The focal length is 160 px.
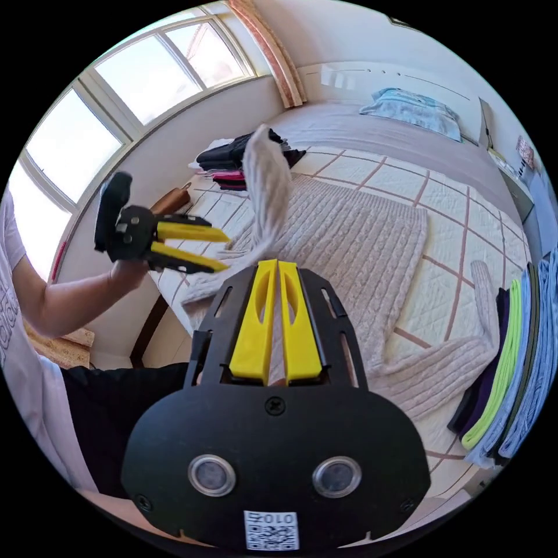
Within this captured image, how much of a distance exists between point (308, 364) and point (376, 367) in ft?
0.748

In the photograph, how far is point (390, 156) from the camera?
42.0cm

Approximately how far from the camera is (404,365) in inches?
7.52

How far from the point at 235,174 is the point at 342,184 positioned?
39.8cm

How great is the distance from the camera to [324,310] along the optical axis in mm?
84

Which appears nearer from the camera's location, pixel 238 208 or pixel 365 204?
pixel 365 204

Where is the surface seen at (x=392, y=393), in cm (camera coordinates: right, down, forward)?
(18.1, 17.4, 18.1)

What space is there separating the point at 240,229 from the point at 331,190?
30.2cm

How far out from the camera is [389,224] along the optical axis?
1.010 feet

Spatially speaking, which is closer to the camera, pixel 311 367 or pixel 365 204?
pixel 311 367

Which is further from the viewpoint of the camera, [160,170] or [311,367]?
[160,170]

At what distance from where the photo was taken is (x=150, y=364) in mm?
1163

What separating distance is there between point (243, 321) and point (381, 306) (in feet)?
0.865

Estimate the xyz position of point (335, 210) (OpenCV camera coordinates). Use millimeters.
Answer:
(148, -182, 373)

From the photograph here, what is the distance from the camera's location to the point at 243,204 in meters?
0.549

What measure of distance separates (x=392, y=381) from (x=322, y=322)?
238 mm

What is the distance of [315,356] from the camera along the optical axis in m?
0.065

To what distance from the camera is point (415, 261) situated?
255mm

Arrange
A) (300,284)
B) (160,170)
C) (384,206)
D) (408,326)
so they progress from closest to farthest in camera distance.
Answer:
(300,284), (408,326), (384,206), (160,170)

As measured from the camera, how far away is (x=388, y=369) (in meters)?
0.199

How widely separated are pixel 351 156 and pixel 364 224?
0.392 meters

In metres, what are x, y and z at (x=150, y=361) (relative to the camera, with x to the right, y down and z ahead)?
(-1.232, 0.765, 1.185)

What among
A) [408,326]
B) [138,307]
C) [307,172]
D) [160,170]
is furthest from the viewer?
[138,307]
